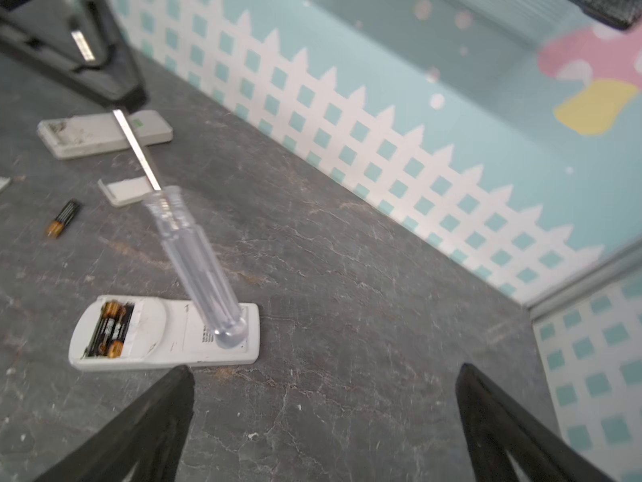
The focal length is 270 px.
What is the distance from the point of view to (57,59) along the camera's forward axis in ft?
0.321

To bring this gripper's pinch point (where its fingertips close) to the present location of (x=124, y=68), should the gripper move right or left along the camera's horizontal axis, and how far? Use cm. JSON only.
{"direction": "left", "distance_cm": 7.9}

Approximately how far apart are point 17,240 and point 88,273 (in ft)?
0.221

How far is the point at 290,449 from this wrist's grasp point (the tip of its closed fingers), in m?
0.193

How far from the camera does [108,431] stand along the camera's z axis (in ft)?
0.206

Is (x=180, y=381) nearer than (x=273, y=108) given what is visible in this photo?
Yes

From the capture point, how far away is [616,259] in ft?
1.443

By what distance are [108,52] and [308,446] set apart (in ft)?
0.953

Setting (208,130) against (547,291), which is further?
(547,291)

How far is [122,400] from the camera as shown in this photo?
22.0cm

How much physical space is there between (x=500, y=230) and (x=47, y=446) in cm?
62.8

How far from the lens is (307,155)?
569 mm

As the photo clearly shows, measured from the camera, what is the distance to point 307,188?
478 mm

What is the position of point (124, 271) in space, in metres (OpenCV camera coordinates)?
(-0.198, 0.028, 0.277)

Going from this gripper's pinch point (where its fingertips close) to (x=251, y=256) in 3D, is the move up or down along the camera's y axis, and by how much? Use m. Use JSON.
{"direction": "up", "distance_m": 0.029}

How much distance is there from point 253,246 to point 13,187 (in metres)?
0.248

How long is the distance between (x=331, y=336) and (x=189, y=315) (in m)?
0.155

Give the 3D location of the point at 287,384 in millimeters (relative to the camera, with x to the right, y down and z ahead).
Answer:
(-33, 132, 273)

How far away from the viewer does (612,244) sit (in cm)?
44.7

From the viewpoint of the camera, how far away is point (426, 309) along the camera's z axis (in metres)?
0.414

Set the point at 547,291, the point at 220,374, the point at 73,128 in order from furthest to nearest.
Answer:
the point at 547,291
the point at 73,128
the point at 220,374

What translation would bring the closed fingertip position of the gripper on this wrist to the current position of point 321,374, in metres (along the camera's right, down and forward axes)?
(0.000, 0.085, 0.195)

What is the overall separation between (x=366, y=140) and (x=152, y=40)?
49.2cm

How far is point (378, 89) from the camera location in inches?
17.85

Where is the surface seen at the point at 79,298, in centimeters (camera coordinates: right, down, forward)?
(-21.7, 4.8, 24.9)

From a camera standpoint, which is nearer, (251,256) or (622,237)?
(251,256)

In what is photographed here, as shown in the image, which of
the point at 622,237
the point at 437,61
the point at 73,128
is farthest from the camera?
the point at 622,237
